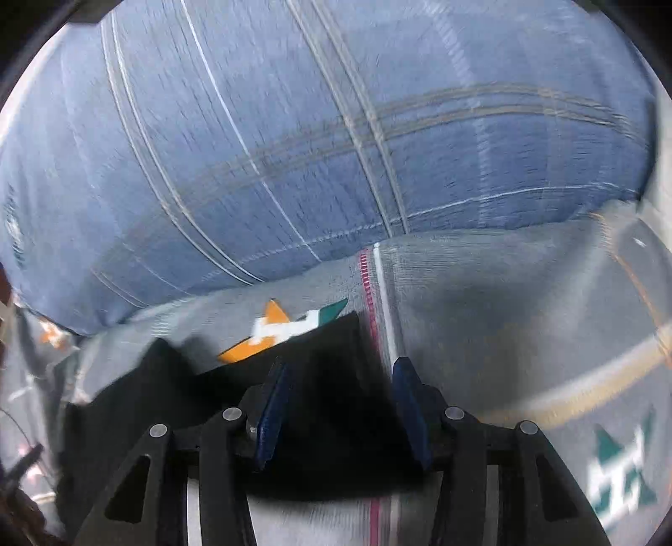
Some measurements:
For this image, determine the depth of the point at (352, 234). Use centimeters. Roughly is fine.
20

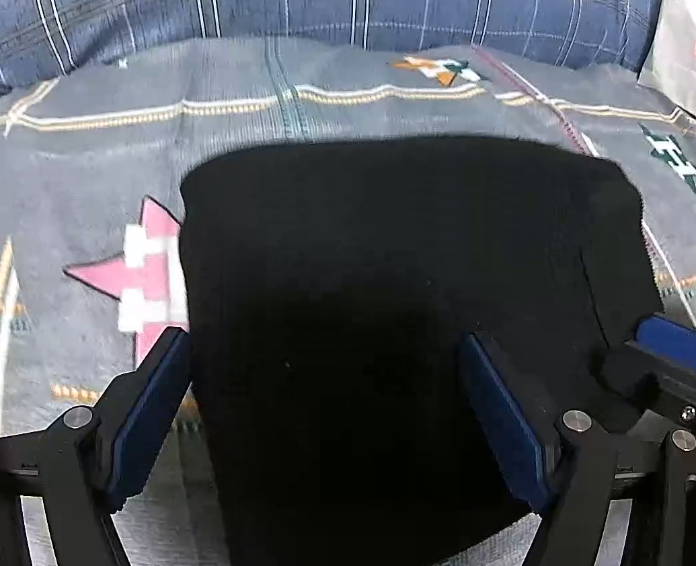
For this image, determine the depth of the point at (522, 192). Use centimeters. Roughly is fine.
16

